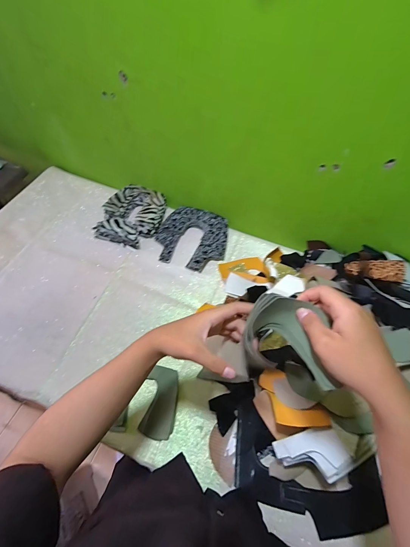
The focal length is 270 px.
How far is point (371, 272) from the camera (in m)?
0.595
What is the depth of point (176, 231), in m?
0.729
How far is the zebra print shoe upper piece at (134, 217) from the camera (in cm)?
77.1
